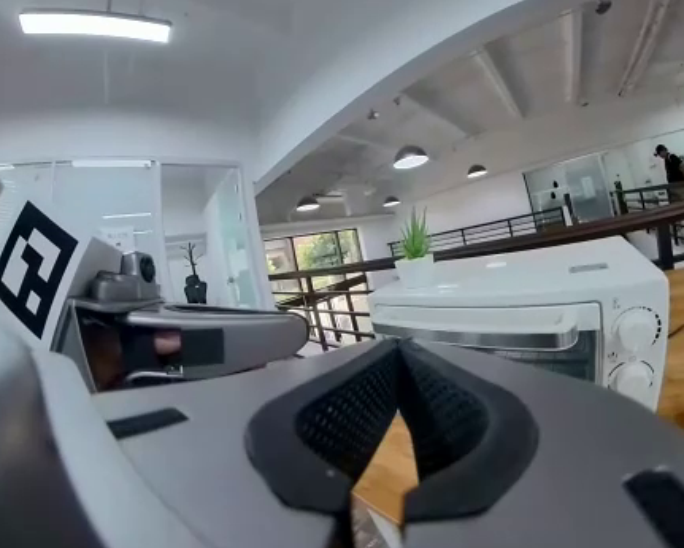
Question: How far does the camera sit from pixel (432, 92)?
Answer: 10.0ft

Question: Can you tell if pixel (251, 127) is closer to the camera than pixel (278, 250)? Yes or no?
Answer: yes

Question: From the camera, how far is pixel (545, 132)?
Answer: 10.9ft

